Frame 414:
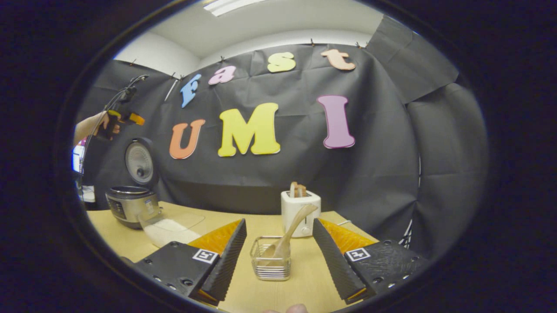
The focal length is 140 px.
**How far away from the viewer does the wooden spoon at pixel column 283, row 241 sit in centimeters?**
24.1 centimeters.

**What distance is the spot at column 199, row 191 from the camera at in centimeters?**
75.8 centimeters.

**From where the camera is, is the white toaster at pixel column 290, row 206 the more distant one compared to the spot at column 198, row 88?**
No.

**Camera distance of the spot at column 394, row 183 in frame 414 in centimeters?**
52.3 centimeters.

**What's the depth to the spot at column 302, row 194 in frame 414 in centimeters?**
52.4 centimeters.

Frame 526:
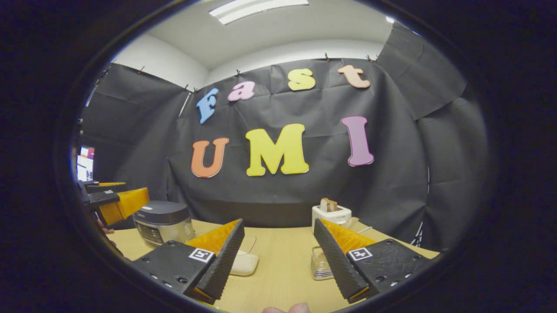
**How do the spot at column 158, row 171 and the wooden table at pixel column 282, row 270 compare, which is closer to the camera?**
The wooden table at pixel column 282, row 270.

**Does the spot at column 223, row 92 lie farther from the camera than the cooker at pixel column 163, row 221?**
Yes.

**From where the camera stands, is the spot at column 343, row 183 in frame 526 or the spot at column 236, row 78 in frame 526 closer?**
The spot at column 343, row 183 in frame 526.

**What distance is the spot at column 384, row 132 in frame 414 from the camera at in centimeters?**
54.8 centimeters.

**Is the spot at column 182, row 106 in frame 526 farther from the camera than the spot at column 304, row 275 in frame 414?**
Yes.

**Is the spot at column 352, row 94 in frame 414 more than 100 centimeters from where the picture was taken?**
No.

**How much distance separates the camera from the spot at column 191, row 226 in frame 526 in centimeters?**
47.0 centimeters.

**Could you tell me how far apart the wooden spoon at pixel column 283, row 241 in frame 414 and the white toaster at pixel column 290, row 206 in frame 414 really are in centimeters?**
19.5 centimeters.

